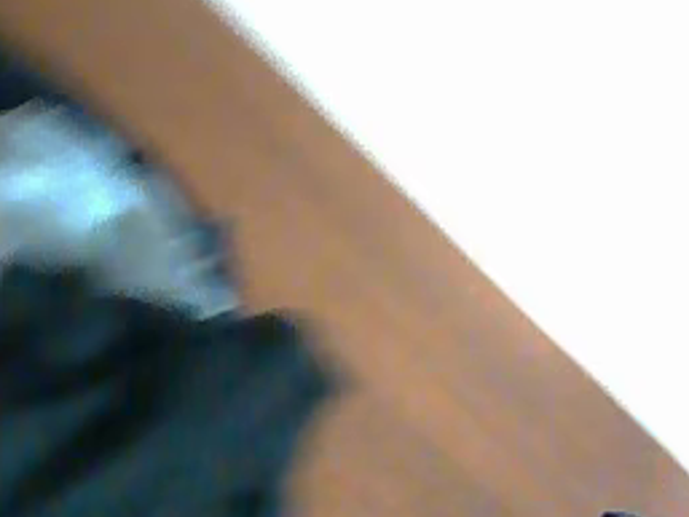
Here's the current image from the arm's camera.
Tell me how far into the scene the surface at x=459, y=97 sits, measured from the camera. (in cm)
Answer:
55.9
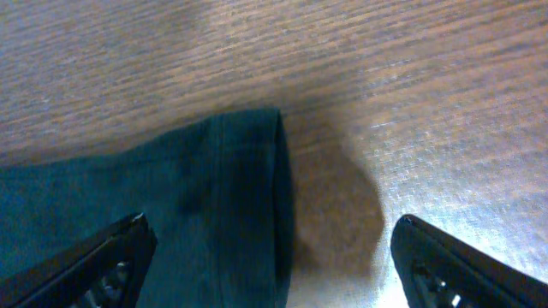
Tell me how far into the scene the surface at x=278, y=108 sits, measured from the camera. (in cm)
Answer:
11.1
